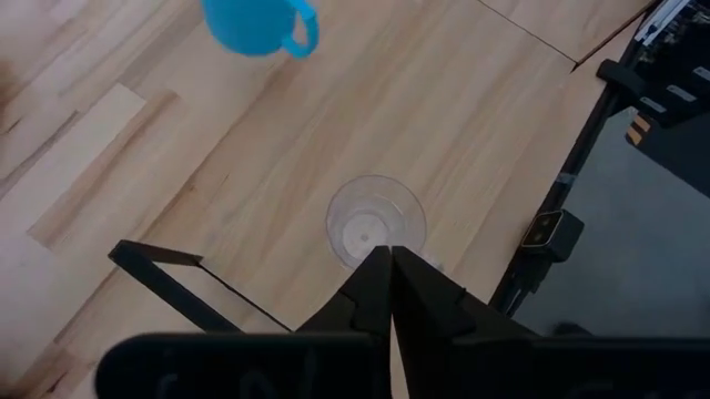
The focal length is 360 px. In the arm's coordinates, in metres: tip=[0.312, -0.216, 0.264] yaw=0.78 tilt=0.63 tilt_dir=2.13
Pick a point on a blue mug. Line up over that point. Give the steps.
Blue mug: at (252, 23)
Spot straight below the gripper: (326, 288)
Gap right in the picture ≈ -0.080 m
Gap up in the picture ≈ 0.231 m
Picture right, in the arm's axes = (cos(yaw), sin(yaw)) = (cos(0.78), sin(0.78)) = (0.711, 0.703)
Picture up, in the arm's axes = (-sin(yaw), cos(yaw)) = (-0.703, 0.711)
Move = gap right · picture right + gap up · picture up = -0.080 · (0.711, 0.703) + 0.231 · (-0.703, 0.711) = (-0.219, 0.108) m
New position = tip + move = (0.312, -0.216) + (-0.219, 0.108) = (0.093, -0.108) m
Distance to move = √((-0.219)² + 0.108²) = 0.244 m
Lined up before the move (within 0.02 m)? 0.244 ≥ 0.02, so no
